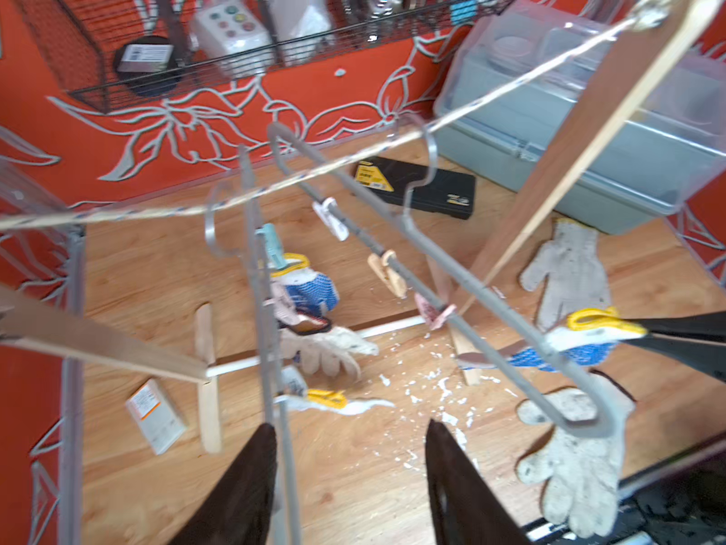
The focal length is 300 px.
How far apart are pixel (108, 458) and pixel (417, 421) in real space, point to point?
47.7 cm
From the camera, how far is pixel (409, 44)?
57.6 cm
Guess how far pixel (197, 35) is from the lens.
37.6 cm
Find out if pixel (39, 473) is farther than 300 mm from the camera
Yes
